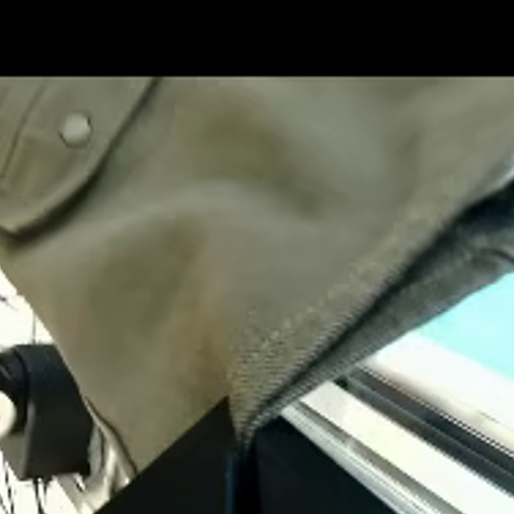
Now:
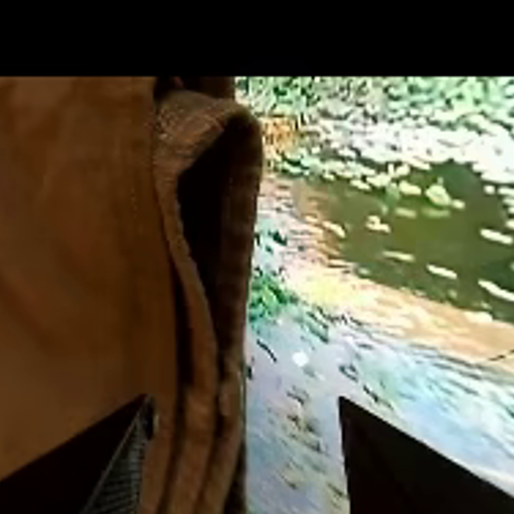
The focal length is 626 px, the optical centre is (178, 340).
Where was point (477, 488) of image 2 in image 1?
on the gripper
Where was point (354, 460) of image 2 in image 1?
on the gripper
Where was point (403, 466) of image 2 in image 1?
on the gripper
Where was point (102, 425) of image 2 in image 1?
on the gripper
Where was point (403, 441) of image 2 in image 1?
on the gripper
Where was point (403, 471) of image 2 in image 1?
on the gripper
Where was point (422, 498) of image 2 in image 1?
on the gripper
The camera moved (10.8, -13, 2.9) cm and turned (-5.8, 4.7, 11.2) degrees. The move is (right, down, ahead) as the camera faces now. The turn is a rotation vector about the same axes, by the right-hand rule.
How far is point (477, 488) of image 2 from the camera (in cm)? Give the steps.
Same point in image 1: it moves with the camera, so can't triangulate
Depth by eye ~ 11.3 cm
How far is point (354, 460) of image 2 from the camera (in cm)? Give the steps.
Same point in image 1: it moves with the camera, so can't triangulate
Depth by eye ~ 14.7 cm
